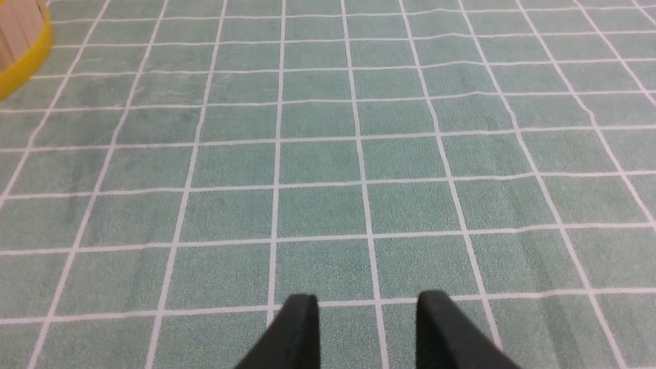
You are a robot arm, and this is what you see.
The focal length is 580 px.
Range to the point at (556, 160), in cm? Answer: Its depth is about 32.9 cm.
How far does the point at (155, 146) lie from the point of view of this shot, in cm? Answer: The depth is 34.6 cm.
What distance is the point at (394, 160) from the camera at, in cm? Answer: Estimated at 33.2 cm.
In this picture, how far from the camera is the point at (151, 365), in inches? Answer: I'd say 9.5 in.
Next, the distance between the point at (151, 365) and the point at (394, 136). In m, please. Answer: Just about 0.187 m.
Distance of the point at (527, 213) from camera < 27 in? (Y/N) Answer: Y
